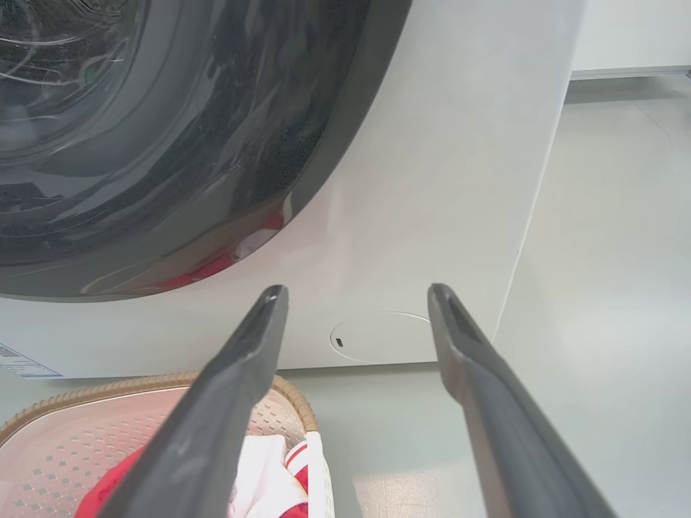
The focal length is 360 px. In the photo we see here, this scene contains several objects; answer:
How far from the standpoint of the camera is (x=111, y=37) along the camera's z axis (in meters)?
0.20

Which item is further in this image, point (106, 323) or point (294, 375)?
point (294, 375)

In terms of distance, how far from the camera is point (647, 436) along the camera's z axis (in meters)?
0.33

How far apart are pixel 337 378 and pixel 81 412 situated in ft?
0.85

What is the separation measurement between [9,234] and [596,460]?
52.7 centimetres

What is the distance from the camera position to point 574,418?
354mm

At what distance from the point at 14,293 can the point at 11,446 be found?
0.15 metres

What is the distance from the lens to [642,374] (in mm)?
371

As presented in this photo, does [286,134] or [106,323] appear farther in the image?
[106,323]

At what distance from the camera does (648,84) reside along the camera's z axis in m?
0.85

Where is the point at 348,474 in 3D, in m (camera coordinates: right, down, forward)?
(0.002, 0.229, 0.360)

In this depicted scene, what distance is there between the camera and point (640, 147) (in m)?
0.68

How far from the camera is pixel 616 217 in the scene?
0.55m

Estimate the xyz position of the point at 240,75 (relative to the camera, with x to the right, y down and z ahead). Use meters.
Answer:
(-0.054, -0.095, 0.196)

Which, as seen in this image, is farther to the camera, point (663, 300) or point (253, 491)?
point (663, 300)

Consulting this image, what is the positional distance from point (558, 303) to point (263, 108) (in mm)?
444

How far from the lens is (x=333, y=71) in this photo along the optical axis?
19.1 cm
